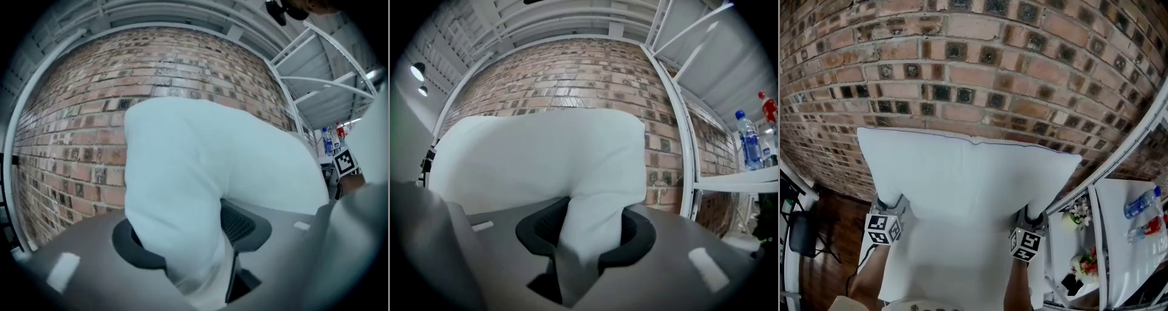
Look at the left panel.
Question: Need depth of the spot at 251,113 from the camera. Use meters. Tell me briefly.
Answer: The distance from the camera to the spot at 251,113 is 0.366 meters.

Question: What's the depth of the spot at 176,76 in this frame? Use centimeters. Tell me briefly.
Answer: Along the camera's viewing axis, the spot at 176,76 is 30.7 centimeters out.

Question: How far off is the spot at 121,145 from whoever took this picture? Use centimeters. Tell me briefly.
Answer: Looking through the camera, the spot at 121,145 is about 22.6 centimeters away.

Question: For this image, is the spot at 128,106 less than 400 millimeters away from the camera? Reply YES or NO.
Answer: YES

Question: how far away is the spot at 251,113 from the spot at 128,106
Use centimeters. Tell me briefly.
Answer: From the spot at 128,106 to the spot at 251,113 it is 50.6 centimeters.

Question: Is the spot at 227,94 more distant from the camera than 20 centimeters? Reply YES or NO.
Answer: YES

